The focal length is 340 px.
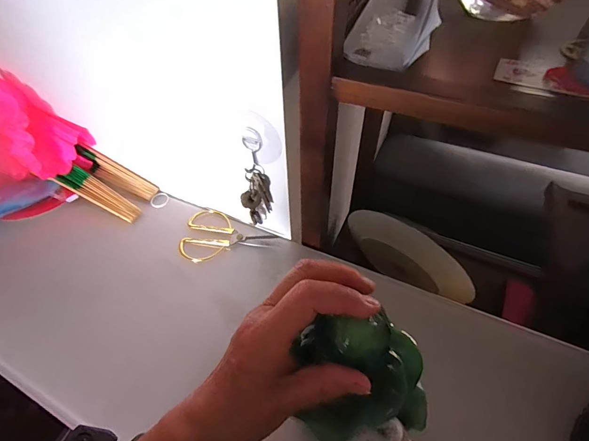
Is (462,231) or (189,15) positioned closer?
(189,15)

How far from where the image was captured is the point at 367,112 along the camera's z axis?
0.68 metres

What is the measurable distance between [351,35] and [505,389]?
43.8 cm

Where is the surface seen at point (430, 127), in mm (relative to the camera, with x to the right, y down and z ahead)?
(507, -352, 1325)

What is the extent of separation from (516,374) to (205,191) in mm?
887

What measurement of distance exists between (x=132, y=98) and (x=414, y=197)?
1.15m

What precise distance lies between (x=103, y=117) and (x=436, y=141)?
113.9 centimetres

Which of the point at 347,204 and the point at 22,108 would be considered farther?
the point at 347,204

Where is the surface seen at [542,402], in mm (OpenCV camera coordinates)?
(270, 199, 404)

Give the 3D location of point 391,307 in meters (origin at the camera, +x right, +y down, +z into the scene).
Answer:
(0.138, 0.126, 0.513)

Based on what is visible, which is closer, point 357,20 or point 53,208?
point 357,20

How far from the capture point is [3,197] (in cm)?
59.1

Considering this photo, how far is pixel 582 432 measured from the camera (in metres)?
0.37

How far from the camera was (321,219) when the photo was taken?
0.49m

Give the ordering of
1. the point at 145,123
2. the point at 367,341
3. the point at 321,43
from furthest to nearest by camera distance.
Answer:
the point at 145,123
the point at 321,43
the point at 367,341

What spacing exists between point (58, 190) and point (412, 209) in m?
1.31

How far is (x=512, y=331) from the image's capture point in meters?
0.45

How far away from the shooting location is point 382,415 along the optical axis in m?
0.24

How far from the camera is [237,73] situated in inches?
35.85

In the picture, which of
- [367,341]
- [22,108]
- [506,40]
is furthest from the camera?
[22,108]

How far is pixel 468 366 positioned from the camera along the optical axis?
457 mm

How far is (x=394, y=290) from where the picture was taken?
0.52m

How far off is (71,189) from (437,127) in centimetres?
120.5
